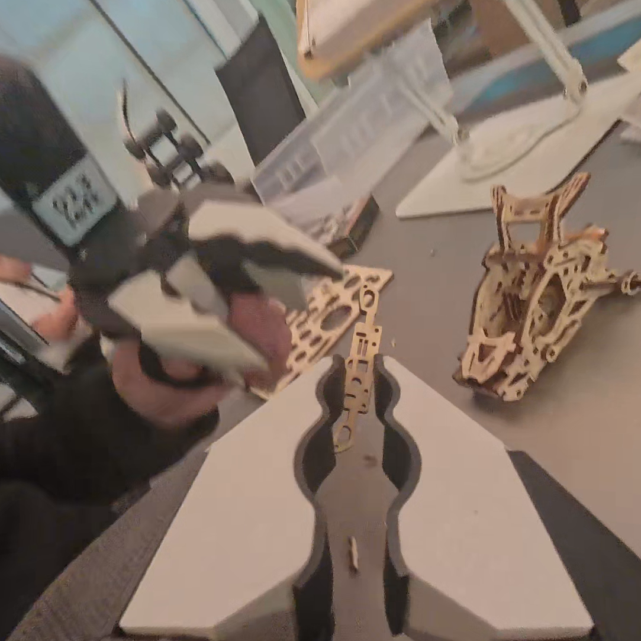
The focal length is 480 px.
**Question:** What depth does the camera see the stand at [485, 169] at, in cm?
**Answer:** 48.2

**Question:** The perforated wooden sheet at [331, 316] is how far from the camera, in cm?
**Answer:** 47.8

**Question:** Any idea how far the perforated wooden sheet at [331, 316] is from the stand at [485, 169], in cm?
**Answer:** 20.5

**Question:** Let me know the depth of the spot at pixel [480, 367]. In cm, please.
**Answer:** 24.6

